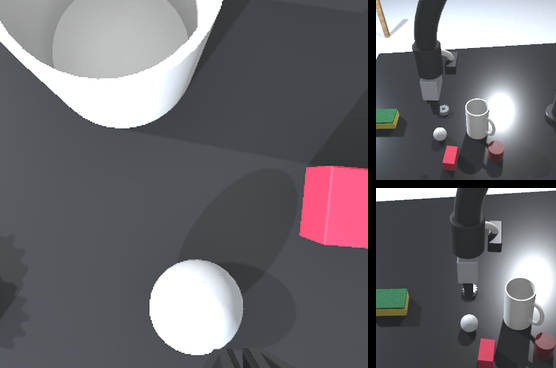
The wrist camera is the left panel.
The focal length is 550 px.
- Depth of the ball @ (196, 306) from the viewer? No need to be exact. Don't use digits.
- twenty-three centimetres
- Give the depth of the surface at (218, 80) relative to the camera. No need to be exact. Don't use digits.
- twenty-seven centimetres
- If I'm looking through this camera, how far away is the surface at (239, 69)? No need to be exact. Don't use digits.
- twenty-seven centimetres
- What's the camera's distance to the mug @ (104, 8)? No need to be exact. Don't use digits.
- twenty-six centimetres
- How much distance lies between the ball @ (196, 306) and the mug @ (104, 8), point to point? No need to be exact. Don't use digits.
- fifteen centimetres
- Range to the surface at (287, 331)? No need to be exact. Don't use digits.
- twenty-seven centimetres
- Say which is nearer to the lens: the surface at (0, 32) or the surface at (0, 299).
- the surface at (0, 32)
